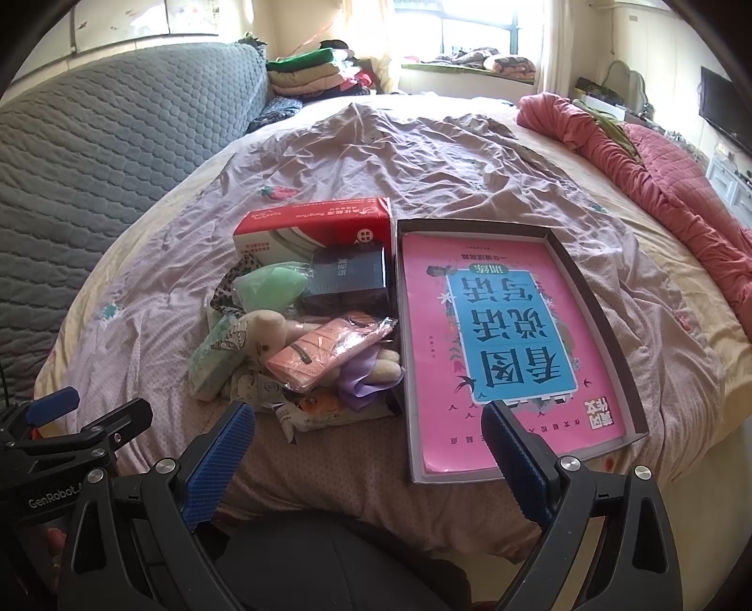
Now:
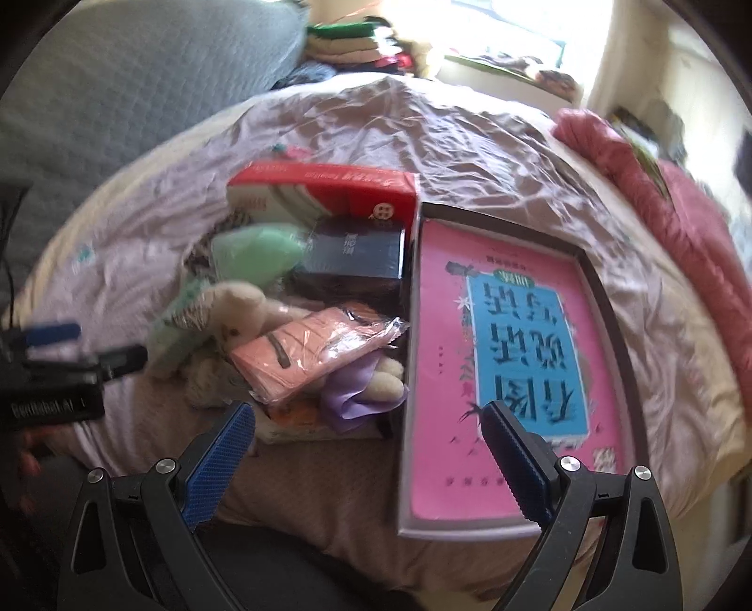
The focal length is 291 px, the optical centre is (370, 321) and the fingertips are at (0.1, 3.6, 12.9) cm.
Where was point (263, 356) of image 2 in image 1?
[291, 359]
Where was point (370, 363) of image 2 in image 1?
[372, 354]
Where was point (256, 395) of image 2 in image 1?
[289, 385]
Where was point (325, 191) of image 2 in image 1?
[315, 228]
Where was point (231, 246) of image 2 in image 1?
[251, 284]
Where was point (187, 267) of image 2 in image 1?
[213, 307]
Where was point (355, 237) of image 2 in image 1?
[346, 261]
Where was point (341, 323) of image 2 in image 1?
[345, 328]
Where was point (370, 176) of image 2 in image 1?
[349, 208]
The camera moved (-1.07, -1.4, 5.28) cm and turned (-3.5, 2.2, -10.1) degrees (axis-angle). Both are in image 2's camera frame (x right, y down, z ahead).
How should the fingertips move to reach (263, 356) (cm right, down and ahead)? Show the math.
Same point in image 1: (291, 359)
Lens distortion: small
Corrected for the turn = (291, 359) rotated by (3.5, -2.2, 10.1) degrees = (275, 326)
Shift in y = 326 - 356 = -30 px
Pixels from centre = 326 - 321 = 5 px
Depth = (focal length · move down - pixels from centre · move ahead) / shift = (291 · (-1.4) - 5 · 5.28) / (-30) = (-407.4 - 26.4) / (-30) = -433.8 / (-30) = 14.5 cm
Right of the camera ≈ -5.6 cm
Down from the camera ≈ 1.8 cm
Offset = (right, down, depth) - fingertips = (-5.6, 1.8, 14.5) - (0.1, 3.6, 12.9) = (-5.7, -1.8, 1.6) cm
If I closed now, would that point be between the fingertips? no
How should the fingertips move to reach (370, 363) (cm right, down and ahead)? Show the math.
Same point in image 1: (372, 354)
Lens distortion: small
Corrected for the turn = (372, 354) rotated by (3.5, -2.2, 10.1) degrees = (357, 335)
Shift in y = 335 - 363 = -28 px
Pixels from centre = 335 - 321 = 14 px
Depth = (focal length · move down - pixels from centre · move ahead) / shift = (291 · (-1.4) - 14 · 5.28) / (-28) = (-407.4 - 73.92) / (-28) = -481.32 / (-28) = 17.2 cm
Right of the camera = (x - centre x) · depth / focal length = (370 - 370) · 17.2 / 291 = 0.0 cm
Down from the camera = (y - centre y) · depth / focal length = (363 - 321) · 17.2 / 291 = 2.5 cm
Offset = (right, down, depth) - fingertips = (0.0, 2.5, 17.2) - (0.1, 3.6, 12.9) = (-0.1, -1.1, 4.3) cm
If I closed now, would that point be between the fingertips? no
